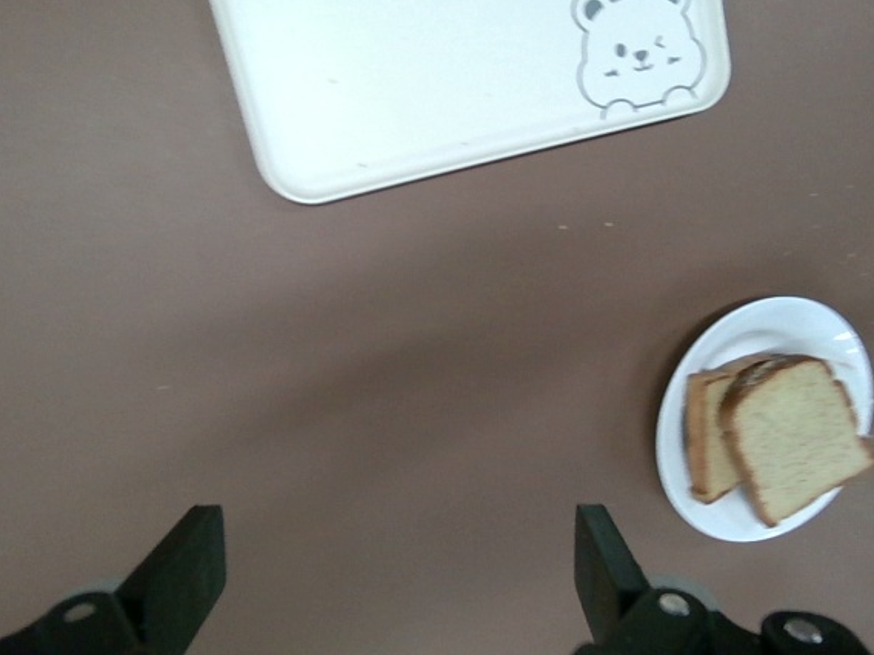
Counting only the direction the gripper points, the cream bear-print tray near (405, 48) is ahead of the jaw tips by 28.3 centimetres.
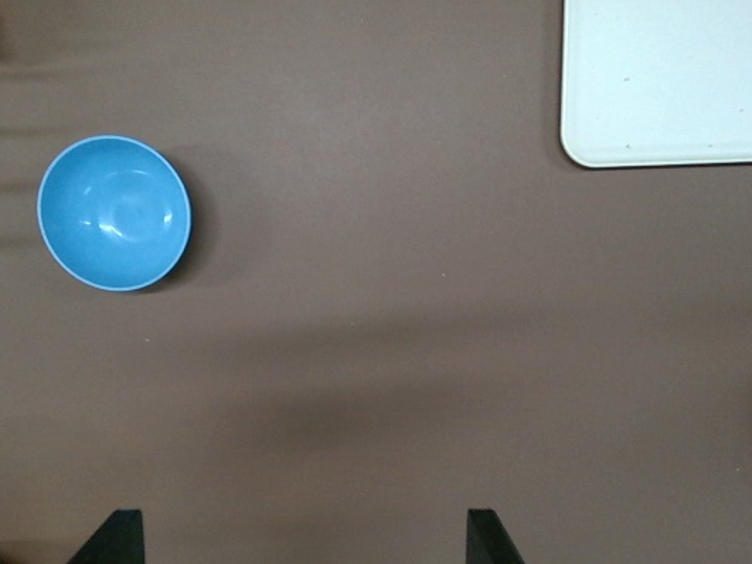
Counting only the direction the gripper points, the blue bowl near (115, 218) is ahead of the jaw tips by 36.5 centimetres.
